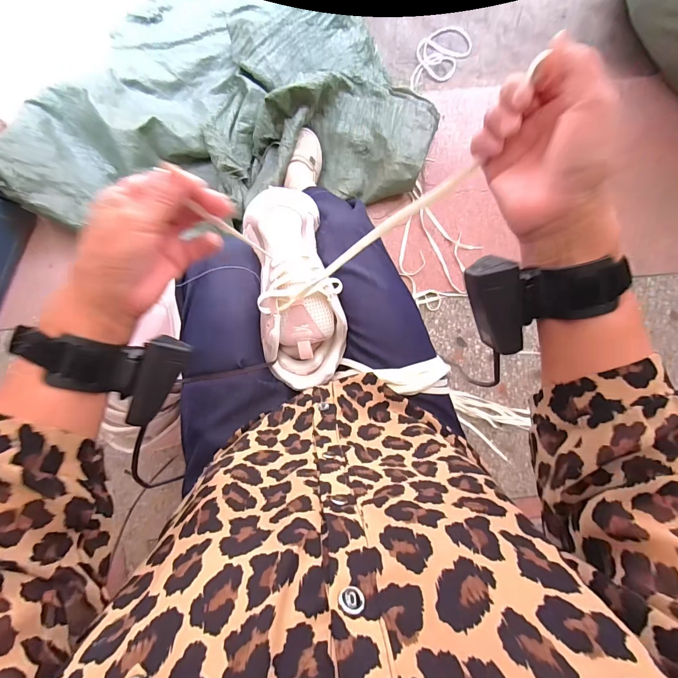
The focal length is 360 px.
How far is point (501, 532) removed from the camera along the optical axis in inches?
7.93

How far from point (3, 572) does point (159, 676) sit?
0.129 meters

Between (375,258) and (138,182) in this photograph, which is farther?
(375,258)

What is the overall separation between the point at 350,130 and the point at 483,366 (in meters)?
0.655

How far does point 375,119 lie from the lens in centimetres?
82.5

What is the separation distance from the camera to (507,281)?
0.790ft

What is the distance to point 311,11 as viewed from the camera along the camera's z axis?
32.09 inches

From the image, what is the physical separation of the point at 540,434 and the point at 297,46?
3.106ft

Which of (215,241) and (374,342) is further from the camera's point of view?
(374,342)

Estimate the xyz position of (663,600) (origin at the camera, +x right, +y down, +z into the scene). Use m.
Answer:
(0.159, 0.128, 0.175)

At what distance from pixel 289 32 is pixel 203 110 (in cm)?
26.1

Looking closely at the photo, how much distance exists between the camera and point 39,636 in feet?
0.655

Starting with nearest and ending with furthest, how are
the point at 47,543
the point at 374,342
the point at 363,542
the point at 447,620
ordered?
the point at 447,620, the point at 363,542, the point at 47,543, the point at 374,342

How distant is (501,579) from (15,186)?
1032 millimetres

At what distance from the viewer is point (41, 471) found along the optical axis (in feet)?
0.727

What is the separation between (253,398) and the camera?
1.407ft

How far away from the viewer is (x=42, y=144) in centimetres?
76.3

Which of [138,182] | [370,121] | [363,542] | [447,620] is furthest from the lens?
[370,121]

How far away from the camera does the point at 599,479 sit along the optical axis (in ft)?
0.767

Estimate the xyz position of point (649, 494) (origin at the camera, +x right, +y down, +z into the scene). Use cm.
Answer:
(19.0, 9.5, 21.7)

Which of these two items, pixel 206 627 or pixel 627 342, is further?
pixel 627 342

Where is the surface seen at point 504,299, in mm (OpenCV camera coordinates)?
(115, -27, 246)

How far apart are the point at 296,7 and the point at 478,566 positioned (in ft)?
3.583
